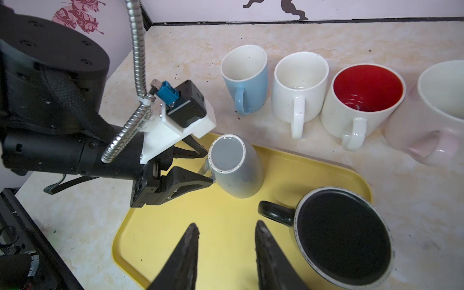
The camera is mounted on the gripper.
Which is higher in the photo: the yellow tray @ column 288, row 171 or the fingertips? the yellow tray @ column 288, row 171
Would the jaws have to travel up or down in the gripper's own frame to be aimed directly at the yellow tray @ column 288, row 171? down
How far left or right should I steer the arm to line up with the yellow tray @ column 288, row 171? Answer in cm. 10.6cm right
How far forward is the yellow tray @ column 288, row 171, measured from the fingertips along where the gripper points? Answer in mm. 168mm
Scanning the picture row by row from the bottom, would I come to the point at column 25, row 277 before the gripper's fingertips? yes
